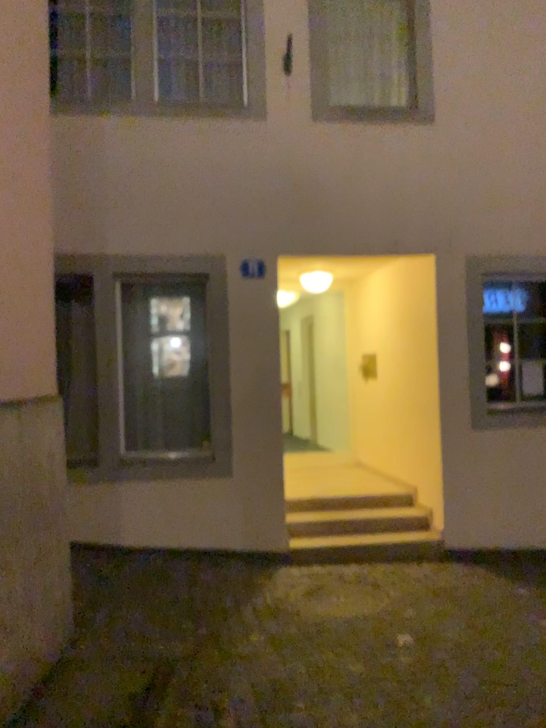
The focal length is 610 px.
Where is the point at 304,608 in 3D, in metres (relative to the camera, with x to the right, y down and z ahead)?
(0.22, 1.68, 4.08)

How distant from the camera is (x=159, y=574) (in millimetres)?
4672

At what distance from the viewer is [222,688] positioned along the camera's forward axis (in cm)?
302

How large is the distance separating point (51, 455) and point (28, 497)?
0.38 metres

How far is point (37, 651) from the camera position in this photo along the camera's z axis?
3.05 m

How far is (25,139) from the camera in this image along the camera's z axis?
309 cm

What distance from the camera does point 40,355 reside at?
315 centimetres

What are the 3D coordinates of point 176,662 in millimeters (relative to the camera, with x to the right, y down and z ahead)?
(-515, 1652, 3297)

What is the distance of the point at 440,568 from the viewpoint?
4.99 meters

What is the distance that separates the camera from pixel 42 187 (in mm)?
3213

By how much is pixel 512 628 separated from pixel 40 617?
2785 millimetres

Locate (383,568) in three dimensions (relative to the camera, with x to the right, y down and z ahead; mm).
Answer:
(911, 1729, 4973)

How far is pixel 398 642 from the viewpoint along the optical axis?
11.6 feet

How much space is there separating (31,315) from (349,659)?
2492mm

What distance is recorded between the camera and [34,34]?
330 centimetres
